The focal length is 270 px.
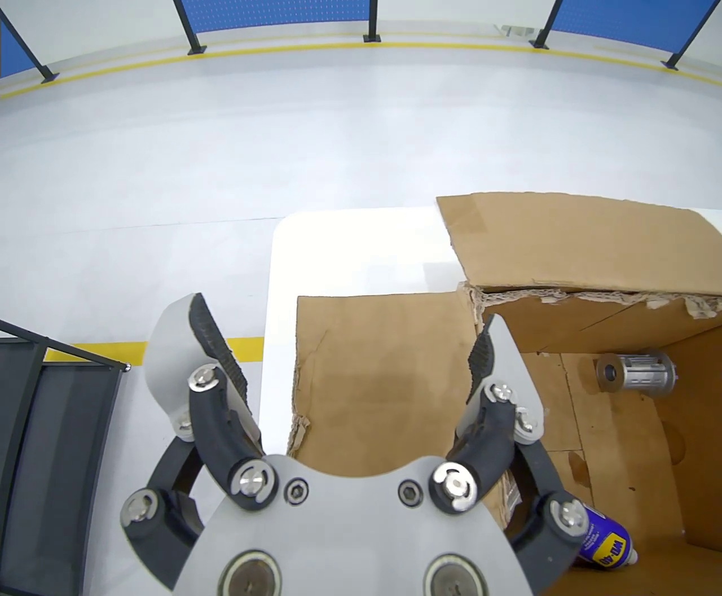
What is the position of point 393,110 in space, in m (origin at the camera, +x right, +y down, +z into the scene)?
(0.276, -1.200, 1.650)

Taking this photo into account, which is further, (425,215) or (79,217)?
(79,217)

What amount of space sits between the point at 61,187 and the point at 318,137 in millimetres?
1498

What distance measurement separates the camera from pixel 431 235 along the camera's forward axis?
397mm

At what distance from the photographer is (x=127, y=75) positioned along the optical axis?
6.192 ft

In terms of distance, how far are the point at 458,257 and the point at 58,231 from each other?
1.946 metres

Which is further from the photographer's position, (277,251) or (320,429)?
(277,251)

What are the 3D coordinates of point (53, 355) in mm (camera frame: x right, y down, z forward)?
(-1166, 205, 979)

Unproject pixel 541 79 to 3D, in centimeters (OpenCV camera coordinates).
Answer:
(138.8, -161.8, 181.1)

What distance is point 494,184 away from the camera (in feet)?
4.531

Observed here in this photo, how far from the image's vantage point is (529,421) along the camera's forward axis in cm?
7.8

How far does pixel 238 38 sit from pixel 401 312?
2945mm

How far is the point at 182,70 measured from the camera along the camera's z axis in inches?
74.29

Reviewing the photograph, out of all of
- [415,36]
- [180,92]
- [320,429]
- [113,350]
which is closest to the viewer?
[320,429]

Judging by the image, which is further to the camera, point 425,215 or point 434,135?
point 434,135

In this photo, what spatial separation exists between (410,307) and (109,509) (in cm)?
122.5

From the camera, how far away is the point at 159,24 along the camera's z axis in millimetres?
1840

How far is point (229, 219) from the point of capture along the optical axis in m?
1.298

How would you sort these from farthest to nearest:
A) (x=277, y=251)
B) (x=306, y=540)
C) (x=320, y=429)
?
(x=277, y=251) > (x=320, y=429) > (x=306, y=540)

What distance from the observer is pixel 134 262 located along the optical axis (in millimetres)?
1202

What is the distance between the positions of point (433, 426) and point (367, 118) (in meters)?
1.897

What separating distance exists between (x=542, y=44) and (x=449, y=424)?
3269 millimetres

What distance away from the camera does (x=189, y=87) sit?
178.3 cm
